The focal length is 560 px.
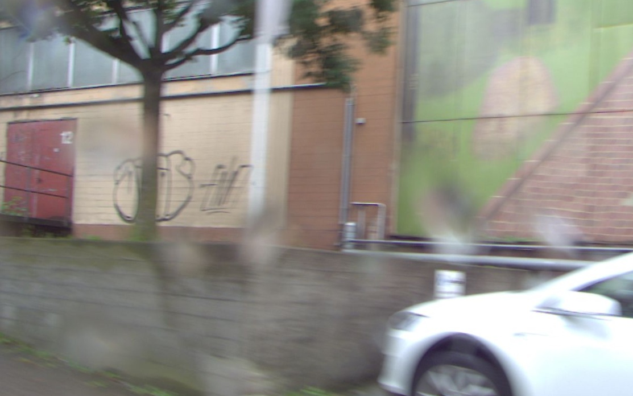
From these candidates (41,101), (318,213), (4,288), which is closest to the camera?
(4,288)

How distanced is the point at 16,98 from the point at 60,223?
12.6 feet

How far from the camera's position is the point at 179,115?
14071mm

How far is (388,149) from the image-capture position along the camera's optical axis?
11316mm

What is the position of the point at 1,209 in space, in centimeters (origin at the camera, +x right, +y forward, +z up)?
(-830, 1659, -39)

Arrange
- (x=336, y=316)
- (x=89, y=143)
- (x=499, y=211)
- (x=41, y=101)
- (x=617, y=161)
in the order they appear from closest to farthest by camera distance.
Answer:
(x=336, y=316) < (x=617, y=161) < (x=499, y=211) < (x=89, y=143) < (x=41, y=101)

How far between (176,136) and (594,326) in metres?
12.0

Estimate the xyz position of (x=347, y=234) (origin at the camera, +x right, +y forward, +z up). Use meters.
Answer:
(0.62, 11.17, -0.70)

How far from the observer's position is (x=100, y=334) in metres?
5.41

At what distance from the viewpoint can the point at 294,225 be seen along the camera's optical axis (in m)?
12.1

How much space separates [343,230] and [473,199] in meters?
2.71

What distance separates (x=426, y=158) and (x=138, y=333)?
7.40m

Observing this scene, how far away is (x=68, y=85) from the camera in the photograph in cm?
1596

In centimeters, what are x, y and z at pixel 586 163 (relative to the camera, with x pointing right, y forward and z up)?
(486, 967, 63)

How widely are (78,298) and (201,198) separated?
7745 mm

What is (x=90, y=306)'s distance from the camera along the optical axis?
18.4 ft

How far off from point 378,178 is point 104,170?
737cm

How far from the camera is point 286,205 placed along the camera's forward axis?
1229 cm

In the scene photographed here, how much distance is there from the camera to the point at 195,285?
4.66 m

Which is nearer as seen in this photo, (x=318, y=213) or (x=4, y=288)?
(x=4, y=288)

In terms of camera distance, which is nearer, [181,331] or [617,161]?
[181,331]

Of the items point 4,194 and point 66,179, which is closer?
point 66,179

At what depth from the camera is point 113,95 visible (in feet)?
49.7
